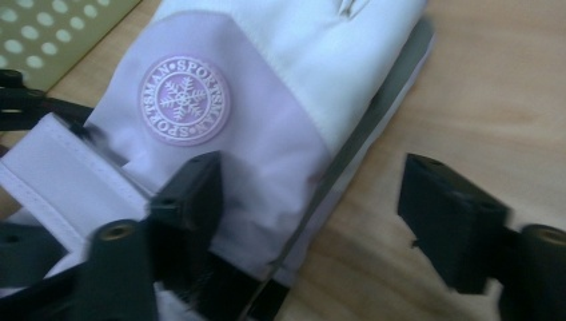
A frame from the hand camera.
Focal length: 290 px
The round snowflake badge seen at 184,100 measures 3.3 centimeters across.
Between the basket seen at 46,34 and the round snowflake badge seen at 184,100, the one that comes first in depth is the round snowflake badge.
